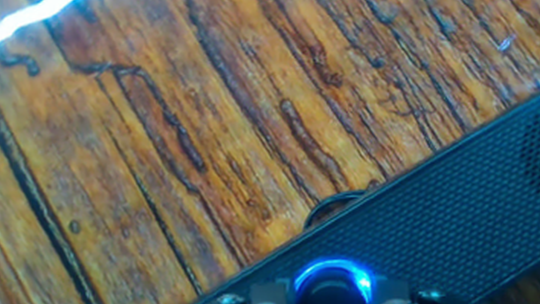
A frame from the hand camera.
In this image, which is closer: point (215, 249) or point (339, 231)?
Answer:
Point (339, 231).
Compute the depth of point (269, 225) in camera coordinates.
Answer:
Roughly 13.1 inches.
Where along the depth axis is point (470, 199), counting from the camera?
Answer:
Roughly 10.6 inches.
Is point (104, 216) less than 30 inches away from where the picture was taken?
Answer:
Yes.
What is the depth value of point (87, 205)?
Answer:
Roughly 13.3 inches.
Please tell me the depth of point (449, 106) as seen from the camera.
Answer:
Roughly 13.1 inches.
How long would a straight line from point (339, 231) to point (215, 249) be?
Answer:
Roughly 3.3 inches.
